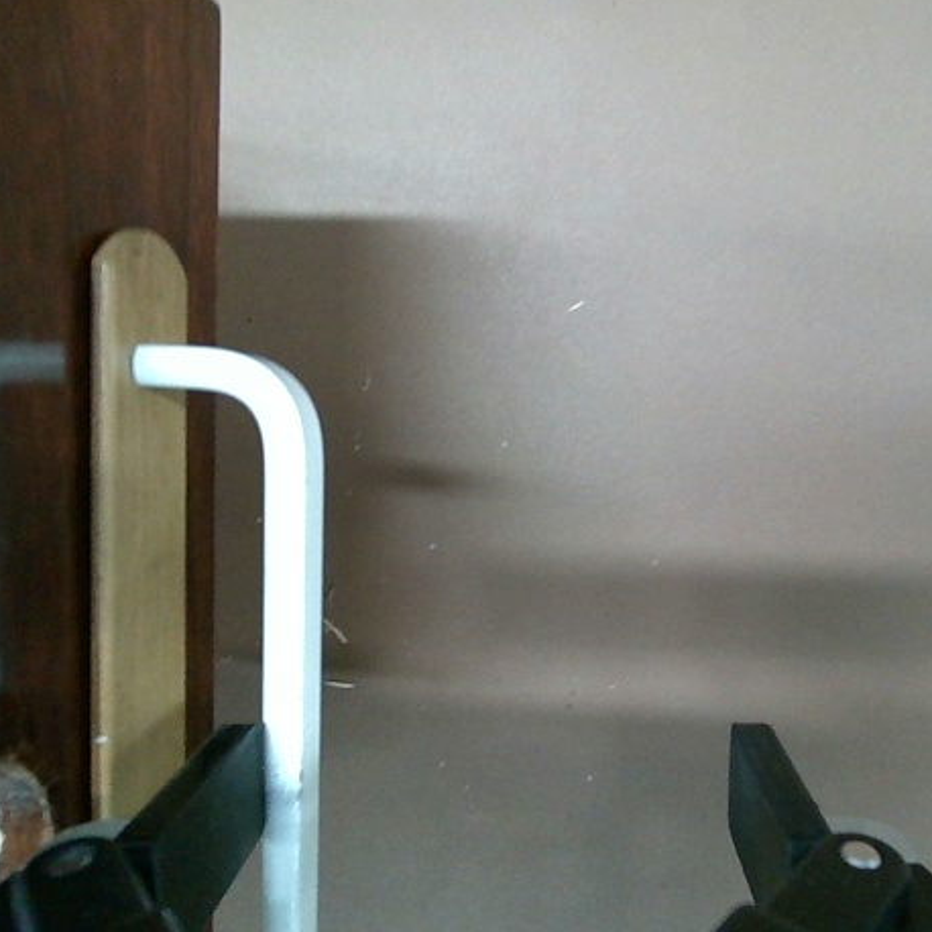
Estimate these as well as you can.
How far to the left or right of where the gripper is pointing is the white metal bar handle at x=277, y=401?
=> left 3.9 cm
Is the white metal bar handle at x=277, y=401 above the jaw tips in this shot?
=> yes
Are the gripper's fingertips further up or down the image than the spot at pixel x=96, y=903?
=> up
